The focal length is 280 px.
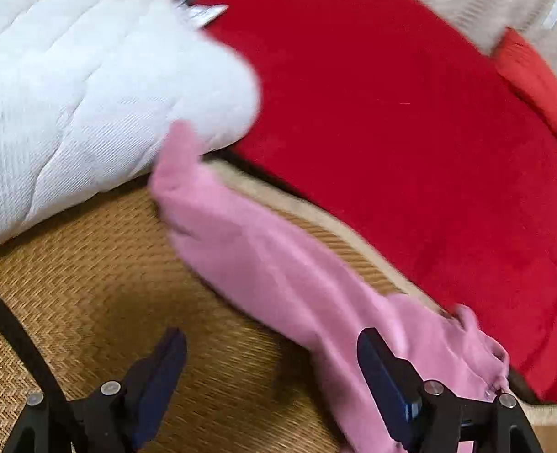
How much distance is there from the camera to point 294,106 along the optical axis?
1.321 feet

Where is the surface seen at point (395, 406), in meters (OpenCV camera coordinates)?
(0.037, 0.054, 0.067)

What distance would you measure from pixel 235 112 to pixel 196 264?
207 millimetres

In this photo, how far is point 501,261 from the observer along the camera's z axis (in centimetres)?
41.1

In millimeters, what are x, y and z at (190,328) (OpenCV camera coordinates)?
(-61, 70, 177)

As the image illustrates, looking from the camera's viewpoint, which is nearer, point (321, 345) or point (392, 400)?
point (392, 400)

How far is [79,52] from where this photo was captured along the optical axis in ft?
0.575

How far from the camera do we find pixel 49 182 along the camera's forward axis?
0.136 m

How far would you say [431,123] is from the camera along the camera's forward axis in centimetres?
40.8

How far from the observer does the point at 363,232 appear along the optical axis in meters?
0.412

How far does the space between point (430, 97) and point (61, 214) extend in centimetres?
54.7

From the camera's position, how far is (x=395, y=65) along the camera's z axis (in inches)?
15.93

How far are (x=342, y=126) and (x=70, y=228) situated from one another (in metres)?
0.380

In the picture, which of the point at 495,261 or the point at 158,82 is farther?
the point at 495,261

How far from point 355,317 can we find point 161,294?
148mm

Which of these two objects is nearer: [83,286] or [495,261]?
[83,286]

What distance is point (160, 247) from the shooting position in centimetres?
21.5
